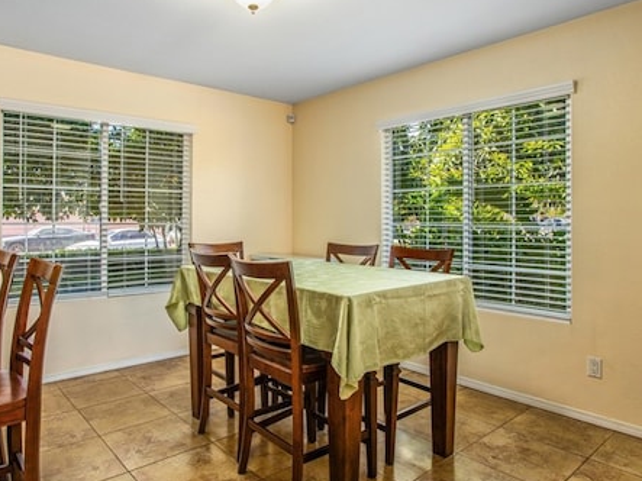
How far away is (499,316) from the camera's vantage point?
3.34m

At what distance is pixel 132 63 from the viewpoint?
3.59m

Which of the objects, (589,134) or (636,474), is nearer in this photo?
(636,474)

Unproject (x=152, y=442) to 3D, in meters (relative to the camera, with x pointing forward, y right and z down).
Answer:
(2.52, -0.93, 1.12)

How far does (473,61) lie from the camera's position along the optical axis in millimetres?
3442

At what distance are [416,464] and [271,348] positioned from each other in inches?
38.8

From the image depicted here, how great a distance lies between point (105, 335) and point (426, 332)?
9.02 feet

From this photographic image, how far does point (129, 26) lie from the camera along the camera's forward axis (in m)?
2.92

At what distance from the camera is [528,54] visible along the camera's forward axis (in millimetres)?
3162

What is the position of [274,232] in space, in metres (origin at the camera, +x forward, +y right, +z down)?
(4.86, -0.49, -0.08)

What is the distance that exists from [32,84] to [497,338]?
3.82 meters

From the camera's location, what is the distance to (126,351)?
3.83 metres

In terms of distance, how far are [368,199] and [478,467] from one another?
2.39 metres

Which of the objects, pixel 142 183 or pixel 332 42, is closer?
pixel 332 42

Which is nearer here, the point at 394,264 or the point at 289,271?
the point at 289,271

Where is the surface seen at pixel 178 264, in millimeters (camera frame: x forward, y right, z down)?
(4233, -1316, 222)

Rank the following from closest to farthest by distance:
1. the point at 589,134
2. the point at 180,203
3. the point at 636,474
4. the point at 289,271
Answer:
the point at 289,271 < the point at 636,474 < the point at 589,134 < the point at 180,203

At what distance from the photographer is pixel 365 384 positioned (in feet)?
7.01

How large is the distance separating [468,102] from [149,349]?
3262 millimetres

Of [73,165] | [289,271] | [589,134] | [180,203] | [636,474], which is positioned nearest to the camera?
[289,271]

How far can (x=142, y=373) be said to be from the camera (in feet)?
12.0

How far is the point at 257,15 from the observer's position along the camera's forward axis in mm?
2792

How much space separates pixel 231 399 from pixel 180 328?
22.2 inches
